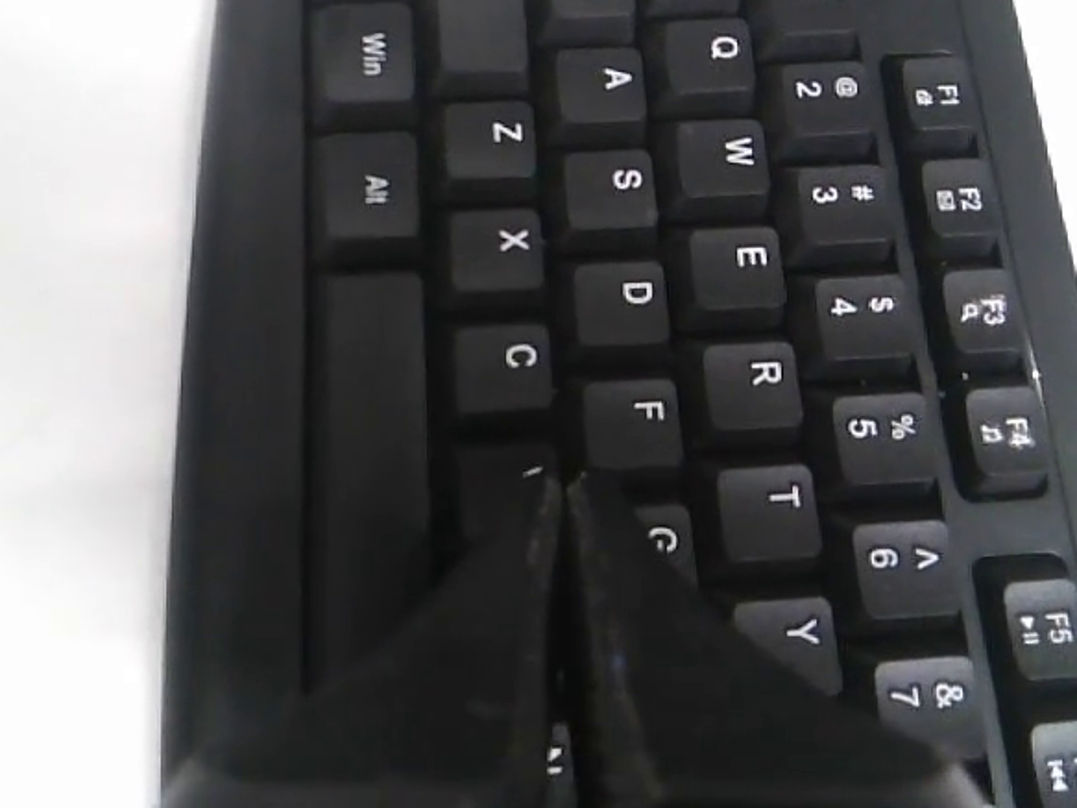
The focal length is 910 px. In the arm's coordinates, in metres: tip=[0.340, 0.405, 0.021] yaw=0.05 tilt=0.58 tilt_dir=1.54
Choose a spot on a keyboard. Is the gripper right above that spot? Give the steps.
Keyboard: at (682, 213)
Where the gripper would land: (555, 585)
Error right in the picture ≈ 0.020 m
Error up in the picture ≈ 0.058 m
Picture right, in the arm's axes = (cos(yaw), sin(yaw)) = (cos(0.05), sin(0.05)) = (0.999, 0.050)
Picture up, in the arm's axes = (-sin(yaw), cos(yaw)) = (-0.050, 0.999)
Move = error right × picture right + error up × picture up = 0.020 × (0.999, 0.050) + 0.058 × (-0.050, 0.999) = (0.017, 0.059) m
Goal = tip + move = (0.340, 0.405) + (0.017, 0.059) = (0.357, 0.464) m
Distance to move = √(0.017² + 0.059²) = 0.061 m
Lined up (within 0.02 m)? 0.061 ≥ 0.02, so no
